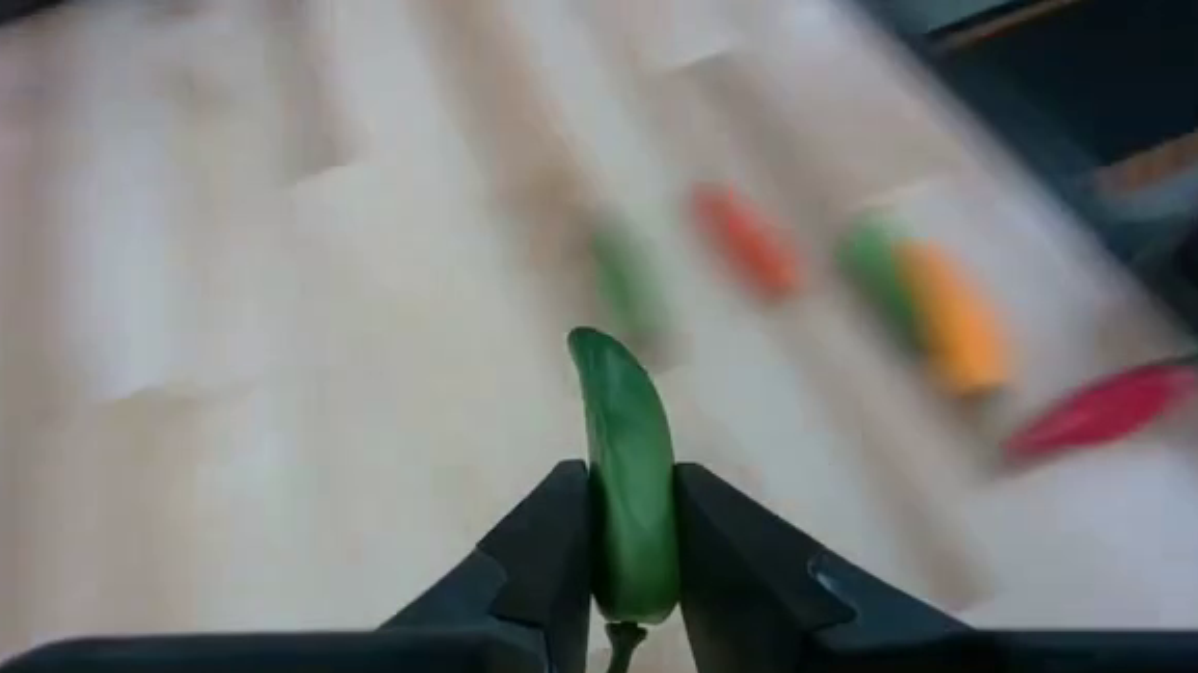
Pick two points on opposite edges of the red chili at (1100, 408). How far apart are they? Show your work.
True size ≈ 1.7 cm
Endpoints: (1091, 385), (1113, 439)
Size in the image = √((1113 - 1091)² + (439 - 385)²) = 58 px
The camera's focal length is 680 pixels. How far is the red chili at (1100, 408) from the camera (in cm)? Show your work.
Distance from the camera = focal length × true size / size in the image = 680 × 1.7 / 58 = 19.9 cm
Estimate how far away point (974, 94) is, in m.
0.268
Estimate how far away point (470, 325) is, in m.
0.248
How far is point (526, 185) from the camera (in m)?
0.277
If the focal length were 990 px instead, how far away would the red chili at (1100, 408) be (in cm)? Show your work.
Distance from the camera = focal length × true size / size in the image = 990 × 1.7 / 58 = 29.0 cm
